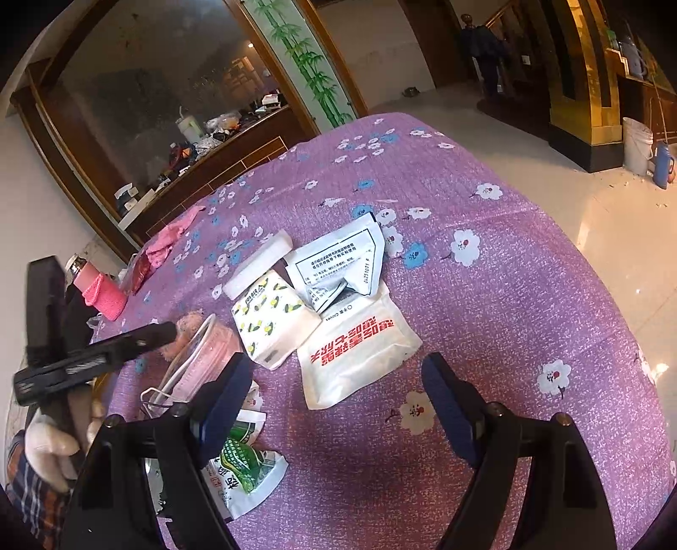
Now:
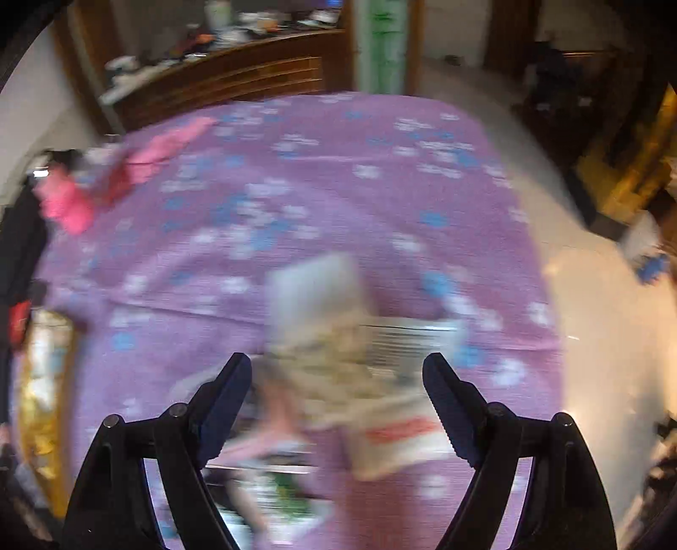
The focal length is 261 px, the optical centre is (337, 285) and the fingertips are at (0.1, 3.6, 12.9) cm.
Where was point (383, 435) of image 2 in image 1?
[330, 351]
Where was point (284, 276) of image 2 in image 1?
[245, 265]
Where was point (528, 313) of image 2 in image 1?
[473, 196]
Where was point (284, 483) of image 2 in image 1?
[236, 436]
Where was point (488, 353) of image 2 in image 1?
[432, 241]
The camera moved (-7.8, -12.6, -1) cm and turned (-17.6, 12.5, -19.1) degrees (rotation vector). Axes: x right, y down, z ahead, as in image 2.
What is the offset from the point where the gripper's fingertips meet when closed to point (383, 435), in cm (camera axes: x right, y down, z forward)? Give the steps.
Same point in image 1: (330, 351)
Lens distortion: too large to triangulate
Estimated depth ~ 16.6 cm
Right of the camera ~ 3.4 cm
Down from the camera ~ 11.0 cm
Offset = (right, down, depth) - fingertips = (3.4, 11.0, 16.6) - (0.1, 3.6, 12.9) = (3.3, 7.4, 3.7) cm
Between the fingers? no
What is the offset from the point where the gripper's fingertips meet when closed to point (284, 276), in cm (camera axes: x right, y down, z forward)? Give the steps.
Same point in image 1: (245, 265)
Lens distortion: small
Without the rotation = (245, 265) rotated by (17.6, -12.5, 19.1) degrees = (191, 126)
Shift in y = 126 - 276 = -150 px
Pixels from centre = 126 - 285 = -159 px
Depth = (focal length * move down - pixels from centre * move ahead) / shift = (261 * (-12.6) - (-159) * (-1)) / (-150) = (-3288.6 - 159) / (-150) = -3447.6 / (-150) = 23.0 cm
Right of the camera = (x - centre x) * depth / focal length = (284 - 337) * 23.0 / 261 = -4.7 cm
Down from the camera = (y - centre y) * depth / focal length = (276 - 285) * 23.0 / 261 = -0.8 cm
Offset = (right, down, depth) - fingertips = (-4.7, -0.8, 23.0) - (0.1, 3.6, 12.9) = (-4.8, -4.4, 10.1) cm
Between the fingers? no
